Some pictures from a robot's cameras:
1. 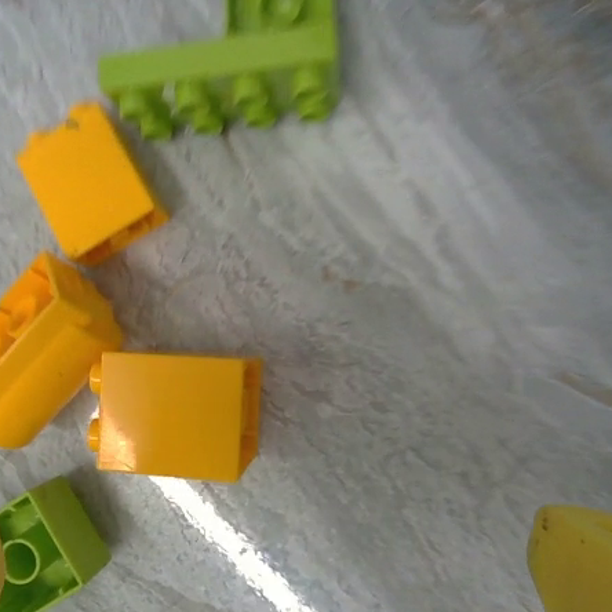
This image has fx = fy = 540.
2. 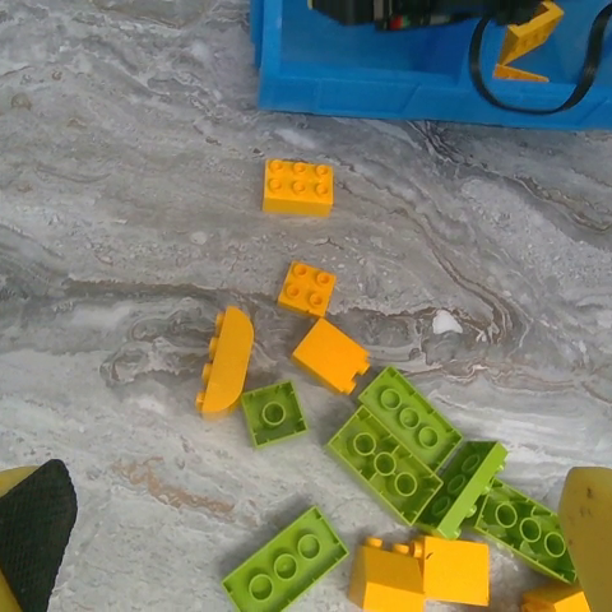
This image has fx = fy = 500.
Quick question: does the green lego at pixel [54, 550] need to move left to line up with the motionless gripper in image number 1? no
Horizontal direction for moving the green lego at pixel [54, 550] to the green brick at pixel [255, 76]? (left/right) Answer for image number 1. right
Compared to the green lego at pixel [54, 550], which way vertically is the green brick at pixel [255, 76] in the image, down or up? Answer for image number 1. up
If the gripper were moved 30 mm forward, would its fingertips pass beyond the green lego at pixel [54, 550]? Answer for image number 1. no
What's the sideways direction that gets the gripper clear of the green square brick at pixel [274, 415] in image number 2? right
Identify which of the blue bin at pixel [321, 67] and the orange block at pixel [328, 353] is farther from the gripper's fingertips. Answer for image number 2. the blue bin
